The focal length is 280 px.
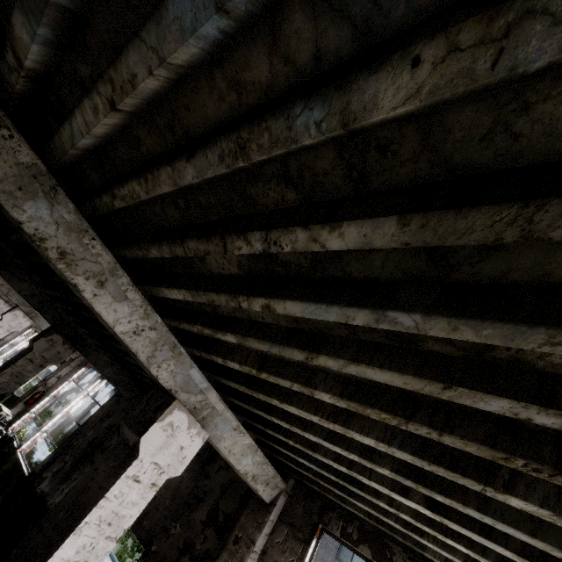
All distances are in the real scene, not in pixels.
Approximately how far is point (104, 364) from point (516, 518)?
9.30 meters

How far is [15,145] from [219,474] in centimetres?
654

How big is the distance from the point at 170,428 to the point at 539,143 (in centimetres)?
397

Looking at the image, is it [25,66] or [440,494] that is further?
[440,494]

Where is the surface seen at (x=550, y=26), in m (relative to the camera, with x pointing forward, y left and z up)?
(0.67, -0.64, 0.60)

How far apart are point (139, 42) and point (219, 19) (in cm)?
49

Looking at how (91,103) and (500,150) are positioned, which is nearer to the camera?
(500,150)

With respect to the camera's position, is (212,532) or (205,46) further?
(212,532)

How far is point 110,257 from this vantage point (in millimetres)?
2766

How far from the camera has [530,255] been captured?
1.12 m

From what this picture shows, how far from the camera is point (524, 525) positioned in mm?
2088

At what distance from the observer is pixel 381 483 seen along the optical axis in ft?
10.1

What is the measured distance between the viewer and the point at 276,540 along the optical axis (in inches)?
187

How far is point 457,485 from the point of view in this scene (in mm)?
2398

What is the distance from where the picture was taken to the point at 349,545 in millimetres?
4441

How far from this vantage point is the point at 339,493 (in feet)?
13.6

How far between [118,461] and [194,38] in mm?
3914

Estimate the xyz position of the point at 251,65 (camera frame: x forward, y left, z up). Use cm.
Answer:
(127, 13, 97)

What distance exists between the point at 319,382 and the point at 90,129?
104 inches

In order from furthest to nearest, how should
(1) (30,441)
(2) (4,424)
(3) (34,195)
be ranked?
(1) (30,441) > (2) (4,424) > (3) (34,195)

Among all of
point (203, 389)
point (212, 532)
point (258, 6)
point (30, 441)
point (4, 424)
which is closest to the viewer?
point (258, 6)

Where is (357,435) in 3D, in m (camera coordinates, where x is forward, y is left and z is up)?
(2.60, -0.71, -1.43)

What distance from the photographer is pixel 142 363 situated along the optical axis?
324 cm
